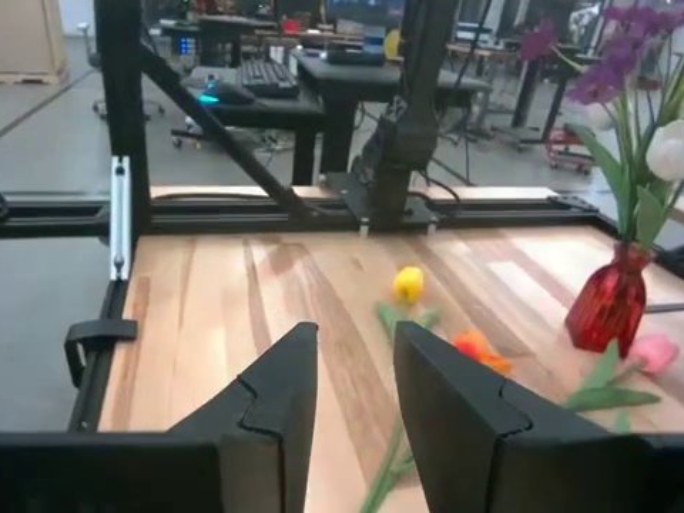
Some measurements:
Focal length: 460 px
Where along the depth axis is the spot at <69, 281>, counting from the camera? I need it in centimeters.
188.0 cm or so.

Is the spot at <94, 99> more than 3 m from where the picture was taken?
yes

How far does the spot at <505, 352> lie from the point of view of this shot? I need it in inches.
18.6 in.

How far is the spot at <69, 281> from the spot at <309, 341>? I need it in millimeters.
Close to 2130 mm.

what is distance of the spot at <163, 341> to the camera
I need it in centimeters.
Around 42.2 cm.

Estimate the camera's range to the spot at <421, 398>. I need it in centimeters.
I'd estimate 8.7 cm.

